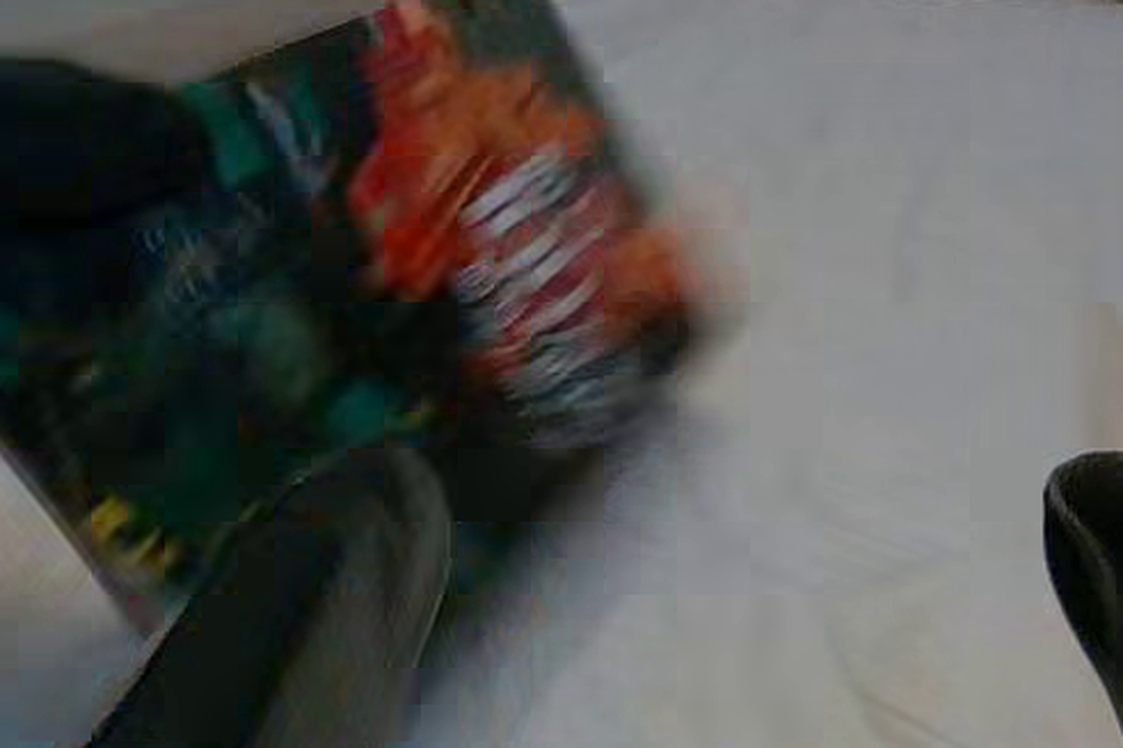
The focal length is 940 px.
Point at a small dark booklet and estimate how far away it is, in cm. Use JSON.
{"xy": [426, 252], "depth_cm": 24.2}
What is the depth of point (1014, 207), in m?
0.542
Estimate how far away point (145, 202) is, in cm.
18.6
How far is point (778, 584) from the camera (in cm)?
30.3
